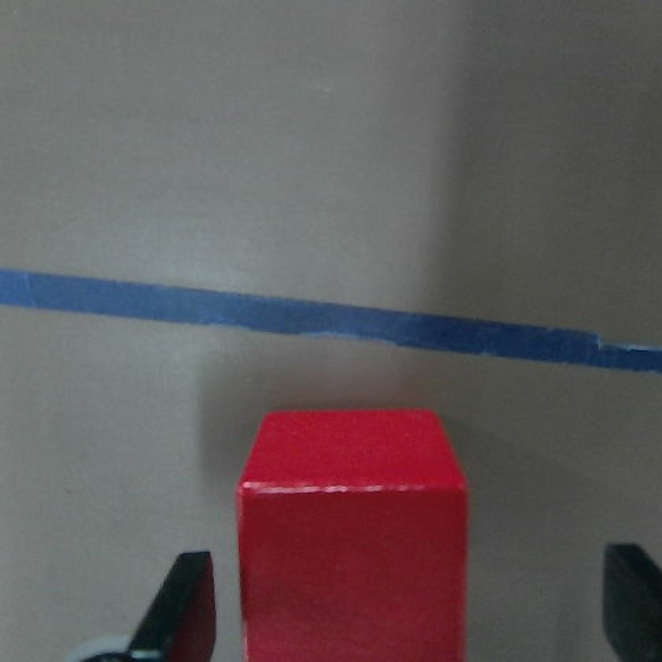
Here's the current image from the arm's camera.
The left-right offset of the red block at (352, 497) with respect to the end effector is 0.013 metres left.
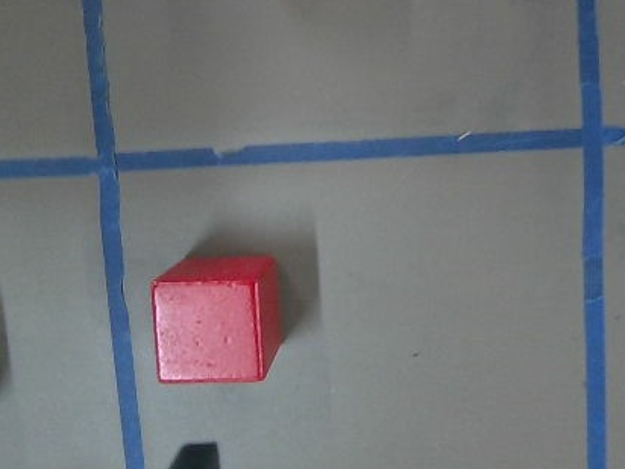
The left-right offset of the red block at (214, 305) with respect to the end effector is 0.085 metres left.
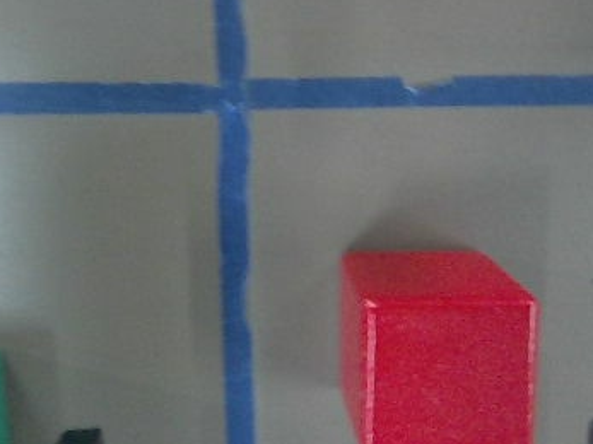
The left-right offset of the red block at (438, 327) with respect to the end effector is 0.031 metres right.
